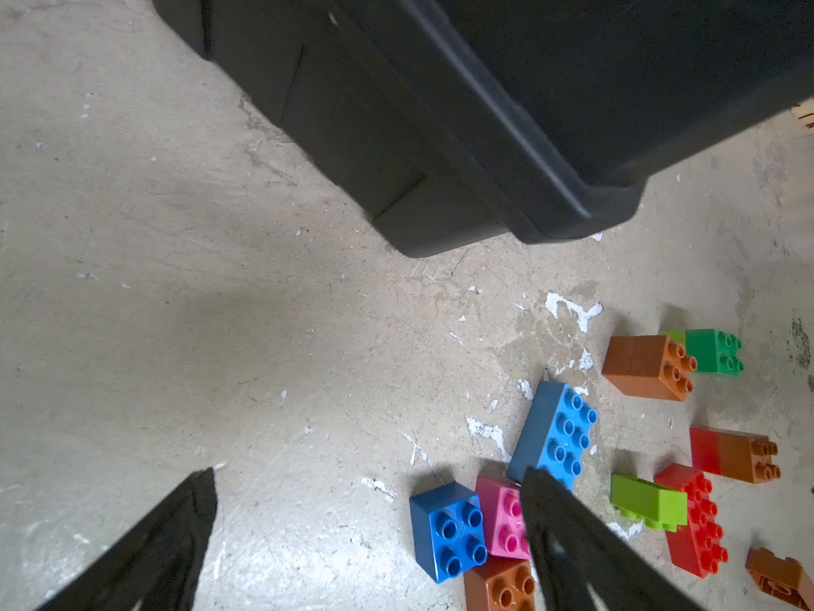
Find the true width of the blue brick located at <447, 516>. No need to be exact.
Just about 4 cm.

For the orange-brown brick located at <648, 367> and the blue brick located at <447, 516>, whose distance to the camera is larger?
Farther: the orange-brown brick

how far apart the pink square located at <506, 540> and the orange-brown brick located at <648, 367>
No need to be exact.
Somewhere around 15 cm.

